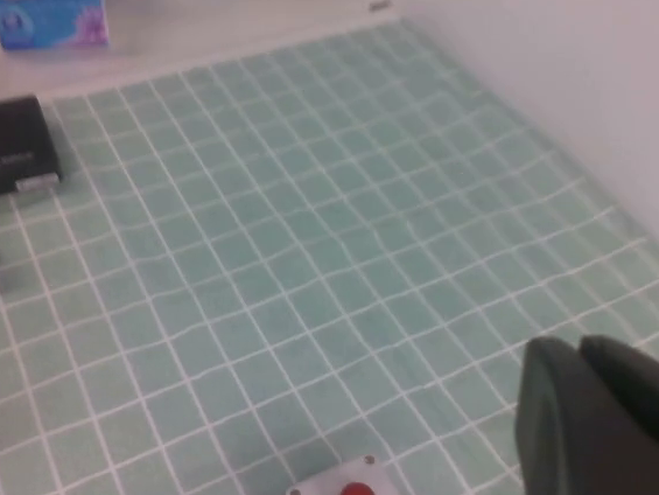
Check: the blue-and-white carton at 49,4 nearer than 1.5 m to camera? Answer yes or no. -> Yes
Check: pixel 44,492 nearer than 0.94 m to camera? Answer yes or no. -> Yes
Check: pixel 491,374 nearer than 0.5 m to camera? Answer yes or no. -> No
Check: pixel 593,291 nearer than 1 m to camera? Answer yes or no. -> Yes
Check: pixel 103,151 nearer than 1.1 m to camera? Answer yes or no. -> Yes
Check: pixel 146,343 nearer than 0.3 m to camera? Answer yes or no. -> No
